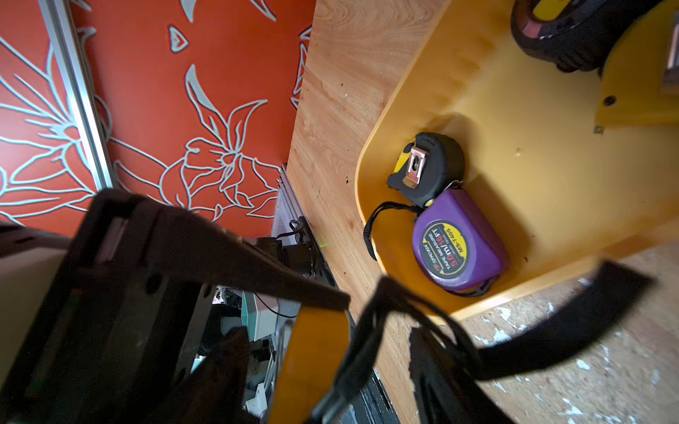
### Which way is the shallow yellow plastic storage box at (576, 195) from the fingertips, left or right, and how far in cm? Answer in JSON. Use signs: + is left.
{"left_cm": -15.7}

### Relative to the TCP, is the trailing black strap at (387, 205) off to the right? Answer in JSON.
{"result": true}

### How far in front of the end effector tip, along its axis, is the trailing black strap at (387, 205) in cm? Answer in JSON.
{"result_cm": 15.4}

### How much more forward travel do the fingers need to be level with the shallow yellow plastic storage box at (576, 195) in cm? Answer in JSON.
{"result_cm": 7.9}

